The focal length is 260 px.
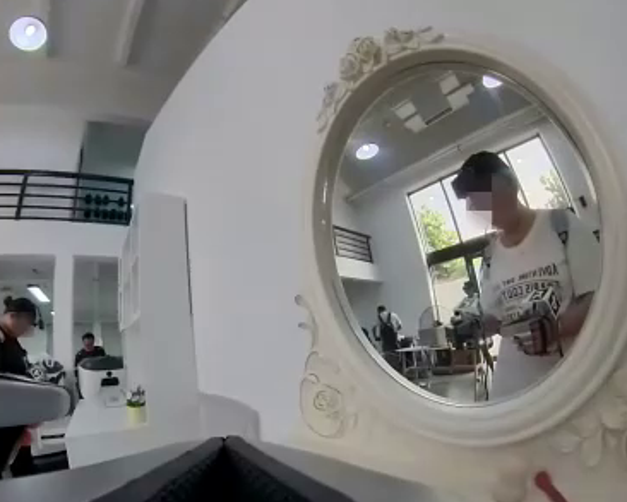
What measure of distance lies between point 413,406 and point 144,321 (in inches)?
42.21

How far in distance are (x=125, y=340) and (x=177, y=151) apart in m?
1.36

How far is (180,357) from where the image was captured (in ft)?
3.26

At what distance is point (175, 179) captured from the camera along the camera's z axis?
4.947 feet

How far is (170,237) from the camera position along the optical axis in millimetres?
1189

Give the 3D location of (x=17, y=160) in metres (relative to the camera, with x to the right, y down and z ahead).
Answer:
(-4.002, -1.679, 2.207)

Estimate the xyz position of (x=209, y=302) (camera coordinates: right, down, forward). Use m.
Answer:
(-0.416, 0.203, 0.982)

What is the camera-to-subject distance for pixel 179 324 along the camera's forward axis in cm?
105.0

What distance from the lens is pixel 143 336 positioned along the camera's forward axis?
2.991ft

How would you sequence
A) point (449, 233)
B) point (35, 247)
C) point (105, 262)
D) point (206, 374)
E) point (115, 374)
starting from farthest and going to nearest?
point (105, 262) > point (35, 247) > point (115, 374) > point (206, 374) > point (449, 233)

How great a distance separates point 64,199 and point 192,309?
3.30 metres

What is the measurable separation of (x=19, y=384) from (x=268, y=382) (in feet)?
2.09

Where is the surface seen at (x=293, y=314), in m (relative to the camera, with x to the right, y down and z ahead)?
(-0.042, 0.147, 0.603)

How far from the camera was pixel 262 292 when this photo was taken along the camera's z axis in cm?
70.8

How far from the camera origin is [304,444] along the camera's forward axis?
49.0 cm

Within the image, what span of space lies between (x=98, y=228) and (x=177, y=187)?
2227 mm

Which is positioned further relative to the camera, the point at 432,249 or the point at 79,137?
the point at 79,137

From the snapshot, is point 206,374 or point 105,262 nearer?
point 206,374

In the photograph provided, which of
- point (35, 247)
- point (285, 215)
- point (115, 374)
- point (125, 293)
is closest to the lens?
point (285, 215)

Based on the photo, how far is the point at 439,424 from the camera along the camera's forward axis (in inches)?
13.02

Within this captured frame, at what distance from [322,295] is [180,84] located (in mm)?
2133

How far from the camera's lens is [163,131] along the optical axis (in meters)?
2.00

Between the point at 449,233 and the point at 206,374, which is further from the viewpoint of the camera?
the point at 206,374
